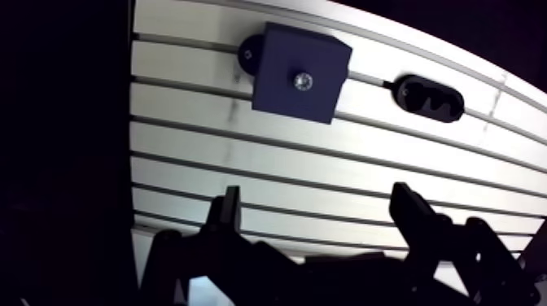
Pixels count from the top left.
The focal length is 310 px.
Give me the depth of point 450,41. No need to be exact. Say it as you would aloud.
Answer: twelve inches
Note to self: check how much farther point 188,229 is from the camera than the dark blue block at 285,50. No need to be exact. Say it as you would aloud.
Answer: eight inches
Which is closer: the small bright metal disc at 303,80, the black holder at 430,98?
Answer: the small bright metal disc
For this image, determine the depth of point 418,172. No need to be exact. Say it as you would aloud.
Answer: sixteen inches
